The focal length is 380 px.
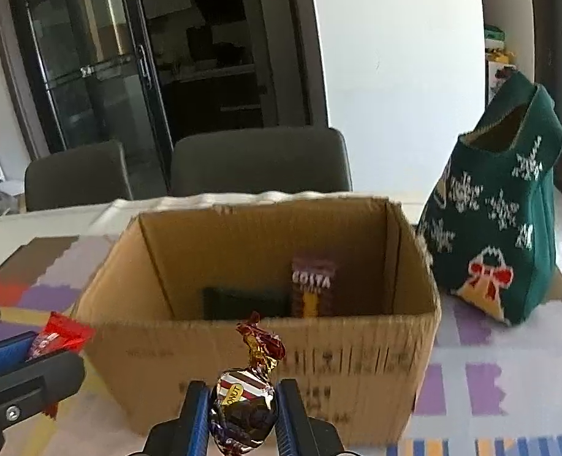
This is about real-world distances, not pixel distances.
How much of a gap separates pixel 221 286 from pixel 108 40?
161.5 centimetres

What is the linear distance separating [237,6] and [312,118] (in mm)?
2438

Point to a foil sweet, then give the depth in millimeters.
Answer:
[242,409], 97 millimeters

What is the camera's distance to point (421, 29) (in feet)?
3.686

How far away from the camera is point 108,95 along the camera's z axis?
5.276 ft

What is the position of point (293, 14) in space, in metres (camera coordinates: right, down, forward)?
(0.066, -0.802, 1.249)

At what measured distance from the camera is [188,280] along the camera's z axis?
363mm

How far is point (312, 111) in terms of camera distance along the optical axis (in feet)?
4.466

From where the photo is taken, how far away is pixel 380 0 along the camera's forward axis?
110.5 centimetres

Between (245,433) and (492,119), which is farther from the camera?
(492,119)

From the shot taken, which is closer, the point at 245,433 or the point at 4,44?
the point at 245,433

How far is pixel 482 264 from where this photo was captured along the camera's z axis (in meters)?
0.346

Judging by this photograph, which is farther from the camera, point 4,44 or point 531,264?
point 4,44

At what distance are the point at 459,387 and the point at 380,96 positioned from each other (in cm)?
118.0

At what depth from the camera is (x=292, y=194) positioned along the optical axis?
2.304 feet

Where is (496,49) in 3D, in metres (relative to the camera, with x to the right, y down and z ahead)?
(2.170, -1.868, 3.054)

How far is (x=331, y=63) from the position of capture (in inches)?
49.37

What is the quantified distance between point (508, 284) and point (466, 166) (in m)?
0.124
